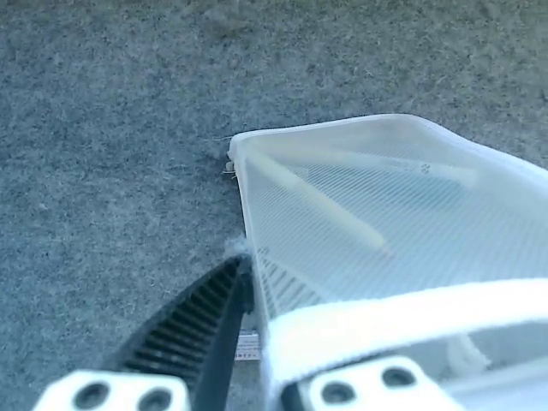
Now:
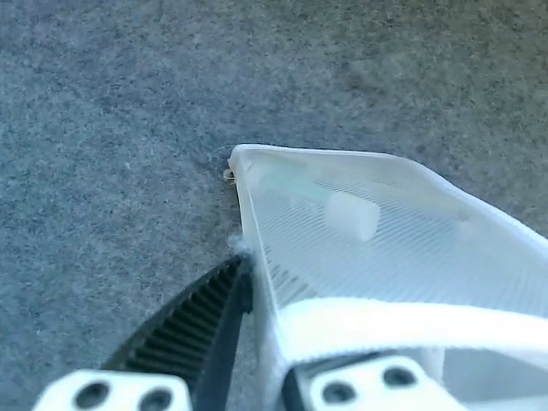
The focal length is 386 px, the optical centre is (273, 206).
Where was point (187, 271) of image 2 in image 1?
[137, 279]
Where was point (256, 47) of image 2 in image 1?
[116, 42]
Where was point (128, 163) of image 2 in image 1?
[43, 205]
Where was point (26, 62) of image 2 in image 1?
out of view
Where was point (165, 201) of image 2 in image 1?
[91, 224]
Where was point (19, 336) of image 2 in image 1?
[16, 394]
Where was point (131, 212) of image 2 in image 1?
[65, 247]
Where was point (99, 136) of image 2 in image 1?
[8, 191]
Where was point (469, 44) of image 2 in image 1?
out of view
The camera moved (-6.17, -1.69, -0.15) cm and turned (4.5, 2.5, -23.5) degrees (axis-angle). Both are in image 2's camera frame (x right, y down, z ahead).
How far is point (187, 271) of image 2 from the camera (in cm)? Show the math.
Match in image 1: (137, 279)
Lens distortion: small
Without the rotation = (137, 279) rotated by (-4.5, -2.5, 23.5) degrees = (92, 246)
Parallax in x = 92 - 187 = -95 px
Pixels from centre = 92 - 273 = -181 px
Depth = (focal length * move right - pixels from centre * move ahead) / parallax = (386 * (-6.17) - (-181) * (-0.15)) / (-95) = (-2381.62 - 27.15) / (-95) = -2408.77 / (-95) = 25.4 cm
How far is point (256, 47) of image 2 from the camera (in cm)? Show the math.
Match in image 1: (116, 42)
Lens distortion: small
Without the rotation = (116, 42) rotated by (-4.5, -2.5, 23.5) degrees = (174, 23)
Parallax in x = 174 - 256 = -82 px
Pixels from centre = 174 - 273 = -99 px
Depth = (focal length * move right - pixels from centre * move ahead) / parallax = (386 * (-6.17) - (-99) * (-0.15)) / (-82) = (-2381.62 - 14.85) / (-82) = -2396.47 / (-82) = 29.2 cm
